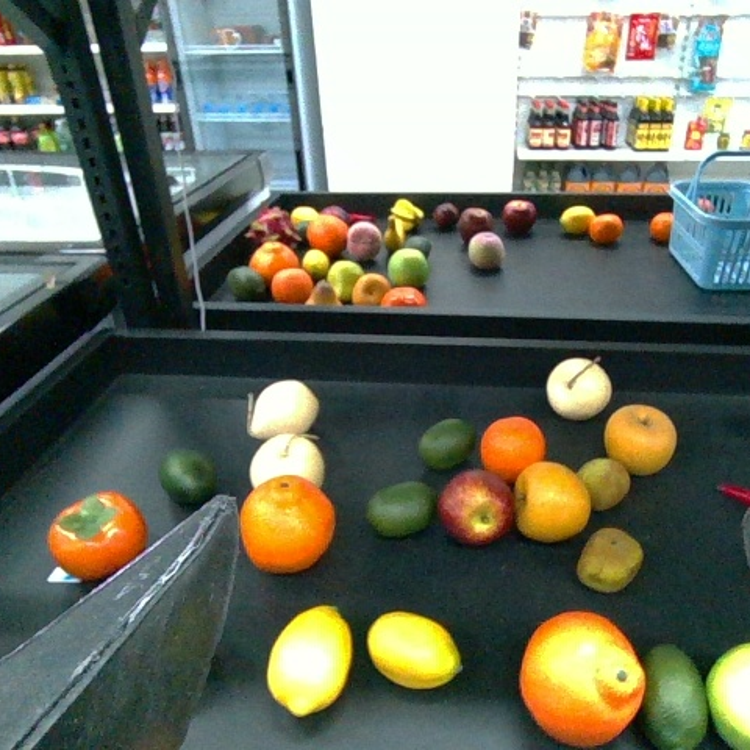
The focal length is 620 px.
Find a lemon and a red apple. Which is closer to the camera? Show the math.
Lemon: pixel (414, 650), depth ≈ 51.4 cm
Red apple: pixel (478, 508), depth ≈ 63.2 cm
Compare the depths: 51.4 < 63.2
Answer: lemon
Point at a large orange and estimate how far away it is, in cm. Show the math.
Position in the image: (583, 675)
Edges: (528, 711), (632, 648)
Apparent size = sqrt((632 - 528)^2 + (711 - 648)^2) = 122 px
Actual size ≈ 9.4 cm
Depth = focal length * actual size / apparent size = 620 * 9.4 / 122 = 47.8 cm
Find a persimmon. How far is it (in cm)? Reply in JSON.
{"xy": [96, 533], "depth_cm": 59.6}
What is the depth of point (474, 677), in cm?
53.4
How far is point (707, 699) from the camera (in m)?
0.484
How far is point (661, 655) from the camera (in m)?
0.505
